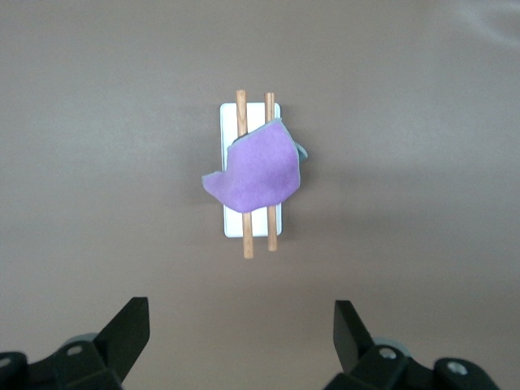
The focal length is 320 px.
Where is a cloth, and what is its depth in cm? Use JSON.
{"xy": [261, 176], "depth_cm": 44.0}
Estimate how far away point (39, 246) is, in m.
0.568
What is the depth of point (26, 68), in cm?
52.8
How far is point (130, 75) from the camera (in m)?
0.542
